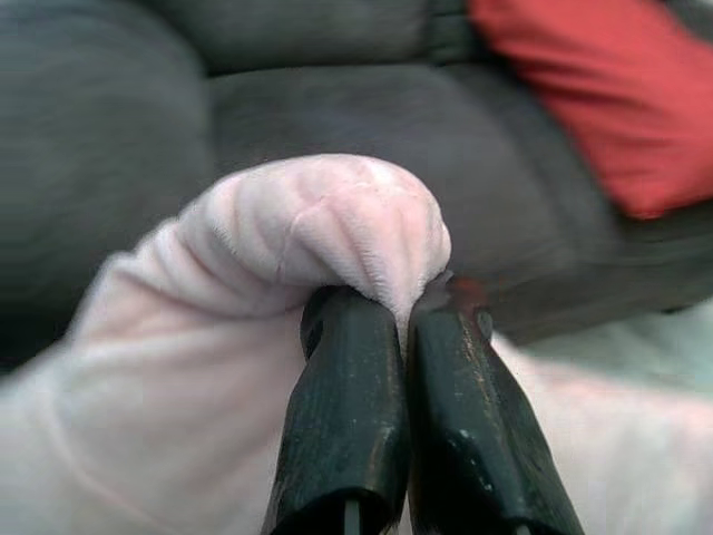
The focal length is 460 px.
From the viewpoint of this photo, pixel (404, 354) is 0.07 m away.
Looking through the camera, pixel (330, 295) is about 0.08 m away.
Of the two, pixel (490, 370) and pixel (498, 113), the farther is pixel (498, 113).
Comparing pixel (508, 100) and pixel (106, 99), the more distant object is pixel (508, 100).
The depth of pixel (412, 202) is 0.09 m.
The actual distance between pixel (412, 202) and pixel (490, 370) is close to 0.04 m.
